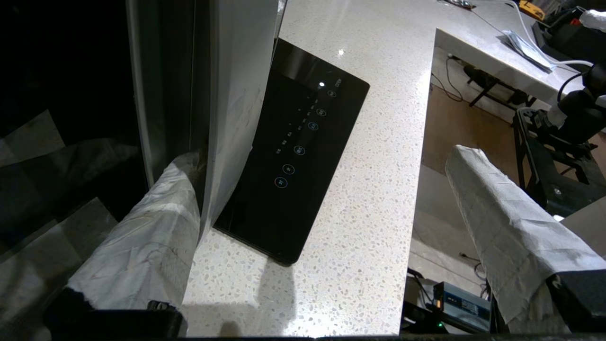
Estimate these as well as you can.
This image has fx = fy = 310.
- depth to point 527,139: 0.483 meters
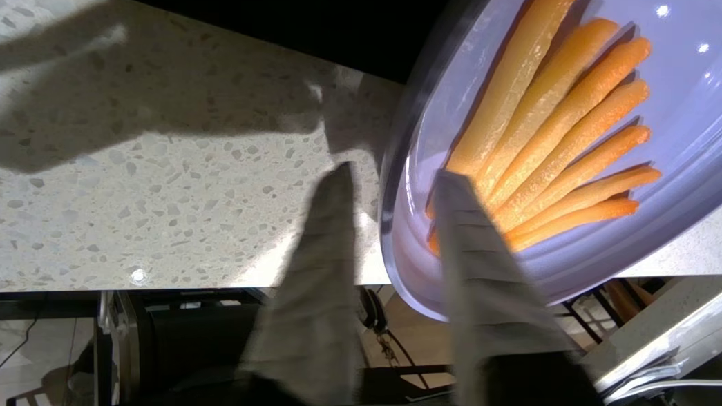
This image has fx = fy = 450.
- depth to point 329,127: 0.136 meters
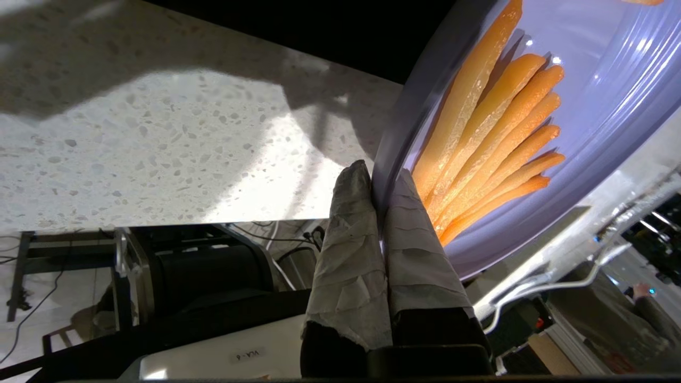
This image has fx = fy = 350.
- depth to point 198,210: 0.162 meters
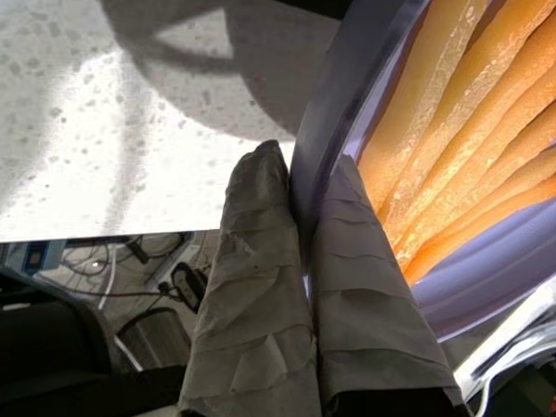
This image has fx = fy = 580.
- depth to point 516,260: 0.220 meters
